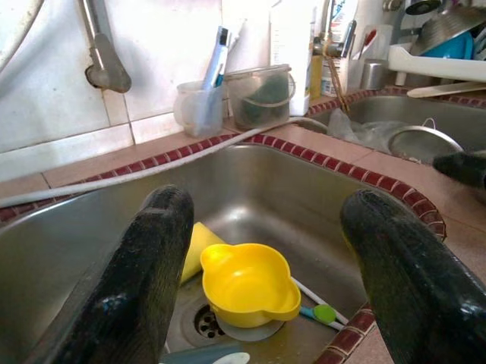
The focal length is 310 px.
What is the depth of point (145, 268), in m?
0.061
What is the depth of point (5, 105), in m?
0.361
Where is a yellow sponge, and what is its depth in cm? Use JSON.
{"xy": [203, 238], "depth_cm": 47.5}
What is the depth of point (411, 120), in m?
0.761
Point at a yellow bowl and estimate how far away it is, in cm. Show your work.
Pixel: (252, 291)
Edge pixels: (202, 286), (294, 284)
Size in pixels = √((294 - 202)² + (286 - 284)²) = 92 px
True size ≈ 10.9 cm
Distance from the camera = focal length · true size / size in pixels = 310 · 10.9 / 92 = 36.7 cm
